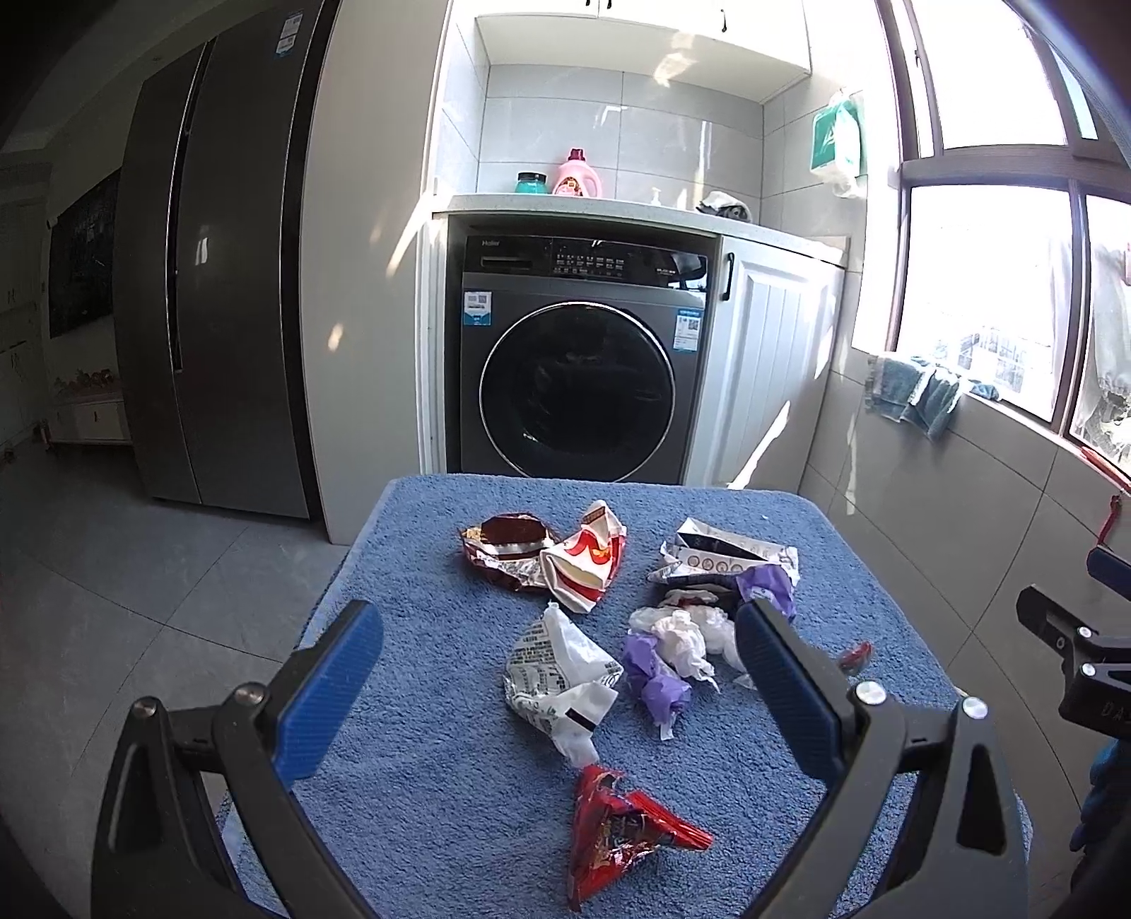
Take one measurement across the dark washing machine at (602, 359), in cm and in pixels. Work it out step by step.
Physical size: about 59.4 cm
Opposite edges: (460, 351), (702, 366)
Size in the image = sqrt((702 - 460)^2 + (366 - 351)^2) = 242 px
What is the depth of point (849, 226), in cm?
86.2
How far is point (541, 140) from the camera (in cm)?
125.2
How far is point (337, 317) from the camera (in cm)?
87.3
